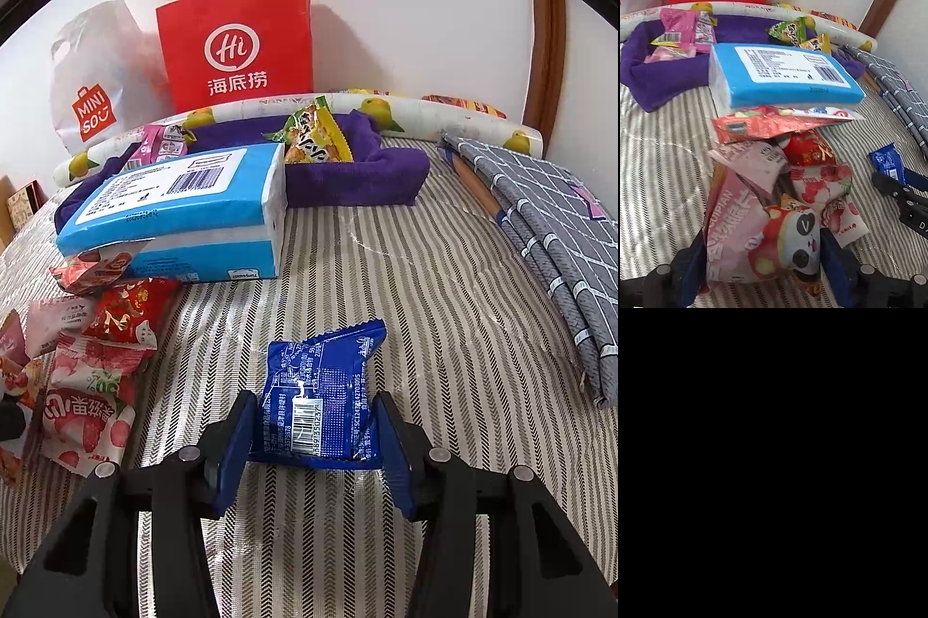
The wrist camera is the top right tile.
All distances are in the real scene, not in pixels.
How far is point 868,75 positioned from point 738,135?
14.64 inches

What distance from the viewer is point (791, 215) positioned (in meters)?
0.094

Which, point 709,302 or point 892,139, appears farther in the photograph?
point 892,139

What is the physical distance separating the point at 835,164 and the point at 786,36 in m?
0.275

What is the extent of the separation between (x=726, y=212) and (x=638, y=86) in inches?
6.48

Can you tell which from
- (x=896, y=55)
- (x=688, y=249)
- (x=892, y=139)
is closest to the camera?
(x=688, y=249)

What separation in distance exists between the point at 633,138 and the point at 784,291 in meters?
0.186

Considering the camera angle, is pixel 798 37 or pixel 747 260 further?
pixel 798 37

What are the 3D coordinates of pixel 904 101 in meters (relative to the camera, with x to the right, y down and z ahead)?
(0.255, -0.111, 0.308)

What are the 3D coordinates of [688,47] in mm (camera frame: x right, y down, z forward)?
(-108, -144, 211)

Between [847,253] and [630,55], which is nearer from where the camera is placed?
[847,253]

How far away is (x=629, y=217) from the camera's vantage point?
110 mm

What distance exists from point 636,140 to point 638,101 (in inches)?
1.72

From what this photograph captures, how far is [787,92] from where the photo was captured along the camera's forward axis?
15.8cm

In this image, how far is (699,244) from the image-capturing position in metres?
0.085

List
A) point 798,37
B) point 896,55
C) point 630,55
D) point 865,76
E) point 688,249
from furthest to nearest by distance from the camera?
point 896,55 > point 865,76 > point 798,37 > point 630,55 > point 688,249

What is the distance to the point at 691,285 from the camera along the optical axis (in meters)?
0.065

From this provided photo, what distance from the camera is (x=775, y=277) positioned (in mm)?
88

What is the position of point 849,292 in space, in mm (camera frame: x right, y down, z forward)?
(31, 53, 59)

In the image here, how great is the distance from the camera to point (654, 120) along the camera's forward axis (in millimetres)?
167

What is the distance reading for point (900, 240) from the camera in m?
0.170

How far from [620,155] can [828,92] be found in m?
0.203

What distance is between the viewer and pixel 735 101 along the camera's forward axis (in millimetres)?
143
